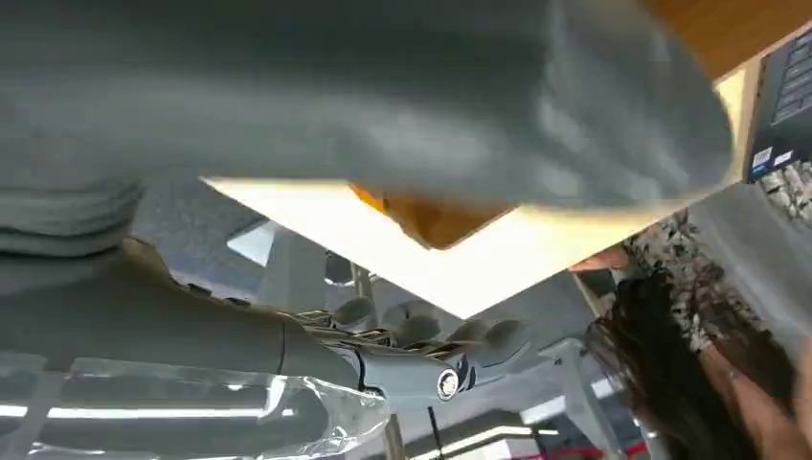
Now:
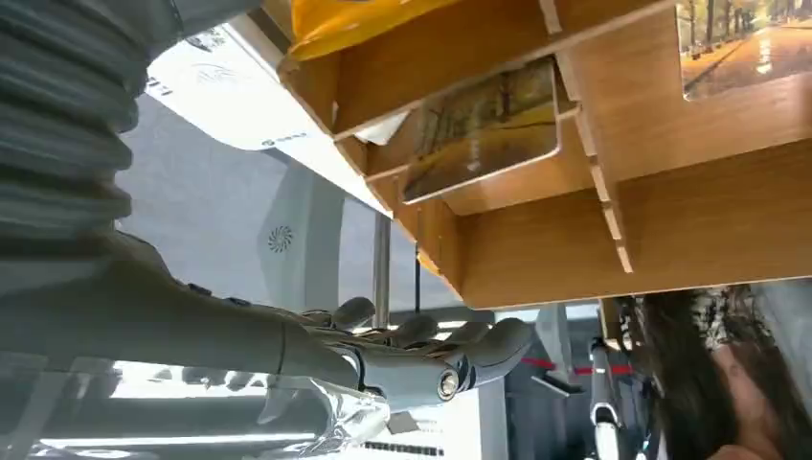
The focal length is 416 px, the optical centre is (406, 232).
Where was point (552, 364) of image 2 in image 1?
[599, 451]
